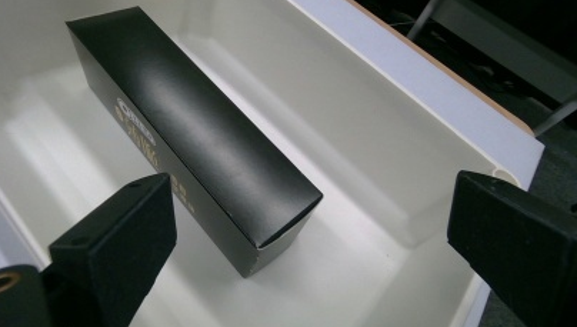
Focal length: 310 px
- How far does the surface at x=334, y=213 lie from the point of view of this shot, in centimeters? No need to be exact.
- About 23 cm.
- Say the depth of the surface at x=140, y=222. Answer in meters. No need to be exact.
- I'd say 0.07 m.
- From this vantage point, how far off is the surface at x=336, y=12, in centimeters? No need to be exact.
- 42 cm from the camera.
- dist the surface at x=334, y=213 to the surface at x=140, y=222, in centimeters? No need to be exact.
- Estimated: 18 cm.
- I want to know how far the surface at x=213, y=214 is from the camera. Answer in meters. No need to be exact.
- Somewhere near 0.16 m.
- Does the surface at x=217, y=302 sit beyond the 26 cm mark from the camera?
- Nope
